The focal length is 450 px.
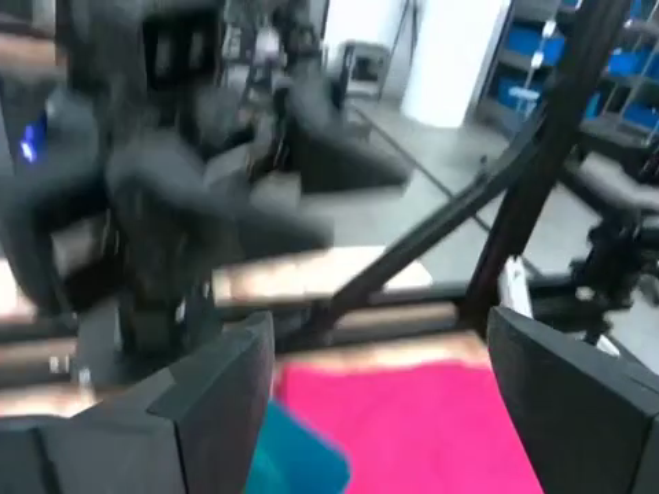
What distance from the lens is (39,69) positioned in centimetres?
136.6

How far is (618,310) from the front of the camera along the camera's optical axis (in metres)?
0.62

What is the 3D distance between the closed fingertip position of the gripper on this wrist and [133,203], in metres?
0.10

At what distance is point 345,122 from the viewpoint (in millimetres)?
211

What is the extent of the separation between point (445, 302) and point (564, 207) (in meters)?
3.21

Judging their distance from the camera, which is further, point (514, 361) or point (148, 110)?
point (148, 110)

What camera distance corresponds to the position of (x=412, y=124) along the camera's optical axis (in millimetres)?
4215

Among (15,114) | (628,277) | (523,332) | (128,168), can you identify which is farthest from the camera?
(15,114)

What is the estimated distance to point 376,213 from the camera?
8.708 feet

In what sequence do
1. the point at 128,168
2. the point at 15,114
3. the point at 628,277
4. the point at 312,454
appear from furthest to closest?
1. the point at 15,114
2. the point at 628,277
3. the point at 312,454
4. the point at 128,168

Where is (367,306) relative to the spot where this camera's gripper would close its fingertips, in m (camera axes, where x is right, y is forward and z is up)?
(0.031, 0.395, -0.048)

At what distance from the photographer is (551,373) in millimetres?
78

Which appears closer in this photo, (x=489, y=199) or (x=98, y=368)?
(x=98, y=368)

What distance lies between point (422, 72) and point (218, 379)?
14.195ft

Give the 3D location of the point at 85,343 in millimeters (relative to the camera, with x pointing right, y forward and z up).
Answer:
(-213, 390, -85)

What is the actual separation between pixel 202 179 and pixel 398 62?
452.0cm

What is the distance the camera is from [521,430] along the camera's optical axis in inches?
3.53

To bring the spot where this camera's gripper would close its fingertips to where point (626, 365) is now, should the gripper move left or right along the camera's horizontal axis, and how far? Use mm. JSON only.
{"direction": "right", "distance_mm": 37}

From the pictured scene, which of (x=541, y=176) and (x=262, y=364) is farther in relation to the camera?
(x=541, y=176)

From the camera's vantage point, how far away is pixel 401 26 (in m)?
4.13

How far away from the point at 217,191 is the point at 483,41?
168.60 inches

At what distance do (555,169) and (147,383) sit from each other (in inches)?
17.74

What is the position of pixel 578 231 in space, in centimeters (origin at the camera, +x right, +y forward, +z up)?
(169.0, 296.7, 10.8)

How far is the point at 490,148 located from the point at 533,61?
0.87m

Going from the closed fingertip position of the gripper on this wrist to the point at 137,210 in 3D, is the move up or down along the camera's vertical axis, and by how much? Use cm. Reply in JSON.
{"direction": "up", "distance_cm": 3.3}

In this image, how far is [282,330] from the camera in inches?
17.14

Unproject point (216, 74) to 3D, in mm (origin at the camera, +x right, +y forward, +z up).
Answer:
(-51, 200, 77)
